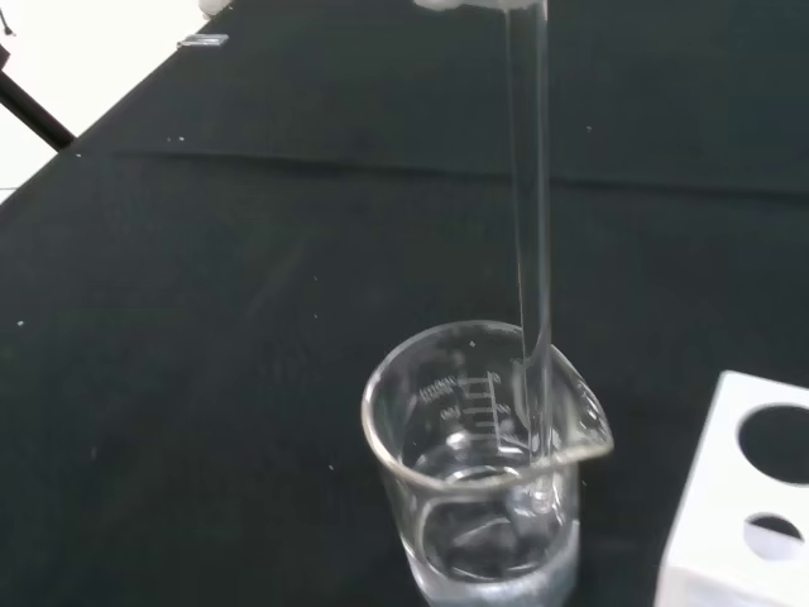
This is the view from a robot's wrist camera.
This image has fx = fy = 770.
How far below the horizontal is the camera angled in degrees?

43°

